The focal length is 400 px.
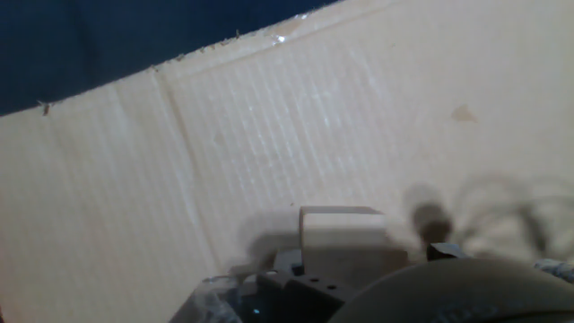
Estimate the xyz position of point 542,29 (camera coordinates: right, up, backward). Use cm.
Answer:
(17.9, 9.7, -29.3)

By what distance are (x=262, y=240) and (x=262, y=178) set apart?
1.73 inches

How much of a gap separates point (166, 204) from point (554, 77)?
290 millimetres

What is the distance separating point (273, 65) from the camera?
283mm

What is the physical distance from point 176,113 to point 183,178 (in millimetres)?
45

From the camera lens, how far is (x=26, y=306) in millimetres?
273

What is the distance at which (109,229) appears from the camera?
27.6 centimetres

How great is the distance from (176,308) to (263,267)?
65 millimetres

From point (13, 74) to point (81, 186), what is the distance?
0.289ft

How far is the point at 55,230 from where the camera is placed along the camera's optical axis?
0.273 metres

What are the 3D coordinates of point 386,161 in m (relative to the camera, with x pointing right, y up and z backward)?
(0.066, 0.002, -0.287)

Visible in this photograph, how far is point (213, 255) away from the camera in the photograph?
0.925 ft

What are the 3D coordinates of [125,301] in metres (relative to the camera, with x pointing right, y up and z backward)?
(-0.114, -0.093, -0.278)

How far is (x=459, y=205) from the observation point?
0.289 metres

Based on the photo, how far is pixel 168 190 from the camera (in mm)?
279

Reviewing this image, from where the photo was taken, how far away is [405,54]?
287mm

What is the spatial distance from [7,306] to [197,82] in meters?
0.197

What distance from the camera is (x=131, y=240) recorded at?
0.278 meters
